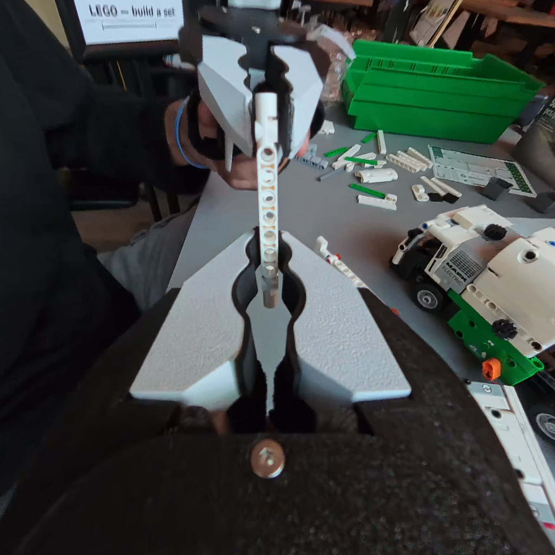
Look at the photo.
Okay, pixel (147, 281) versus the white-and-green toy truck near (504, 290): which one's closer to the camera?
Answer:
the white-and-green toy truck near (504, 290)
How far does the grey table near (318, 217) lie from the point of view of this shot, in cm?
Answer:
about 33.9 centimetres
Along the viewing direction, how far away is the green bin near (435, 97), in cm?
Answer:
about 46.0 centimetres
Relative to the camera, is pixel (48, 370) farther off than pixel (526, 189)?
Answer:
no
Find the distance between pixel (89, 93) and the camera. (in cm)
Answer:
about 32.3 centimetres
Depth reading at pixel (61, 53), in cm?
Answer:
about 28.4 centimetres
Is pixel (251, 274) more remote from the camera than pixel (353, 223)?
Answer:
no
